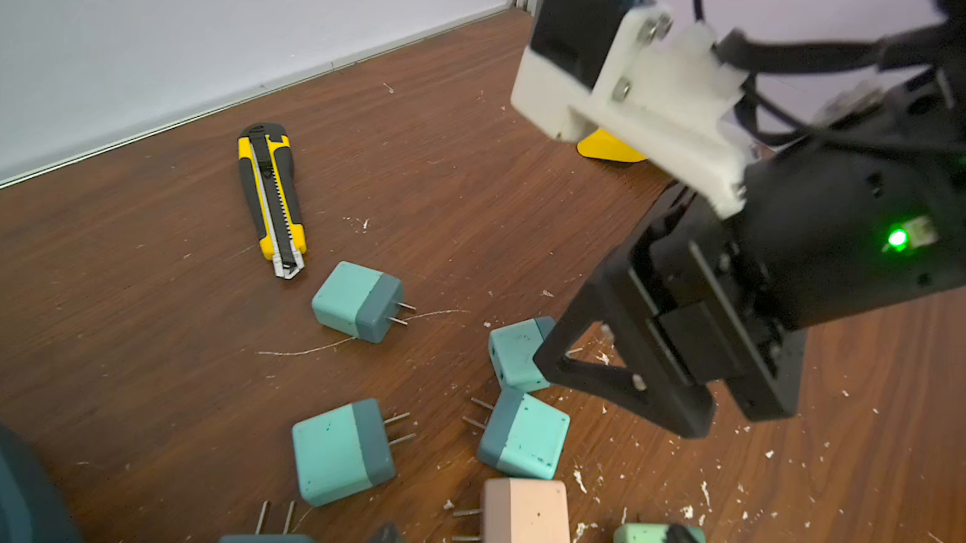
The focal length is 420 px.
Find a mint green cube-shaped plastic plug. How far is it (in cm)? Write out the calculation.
Position in the image: (528, 427)
Opposite edges: (487, 423), (561, 450)
Size in the image = sqrt((561 - 487)**2 + (450 - 423)**2) = 79 px
Physical size ~ 4.5 cm
Distance = focal length * physical size / size in the image = 420 * 4.5 / 79 = 23.9 cm
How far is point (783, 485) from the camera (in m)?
0.28
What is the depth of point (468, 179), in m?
0.40
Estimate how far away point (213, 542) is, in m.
0.21
